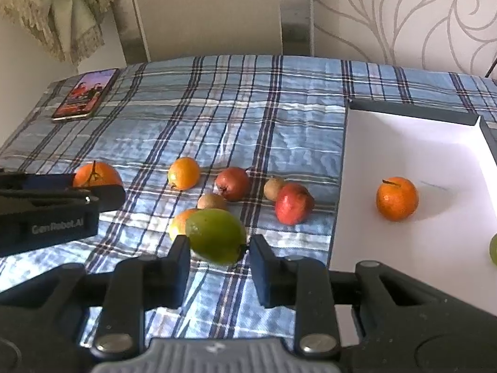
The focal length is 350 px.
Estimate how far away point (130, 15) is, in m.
0.644
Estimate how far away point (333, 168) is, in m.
0.346
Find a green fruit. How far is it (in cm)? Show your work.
Pixel: (215, 232)
Endpoints: (215, 208), (215, 263)
Apparent size = 263 - 208 = 55 px
Real size ~ 2.4 cm
Distance from the camera = focal length * real size / apparent size = 350 * 2.4 / 55 = 15.3 cm
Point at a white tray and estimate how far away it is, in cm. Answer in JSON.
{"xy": [446, 152], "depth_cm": 33.0}
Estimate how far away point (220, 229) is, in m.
0.145
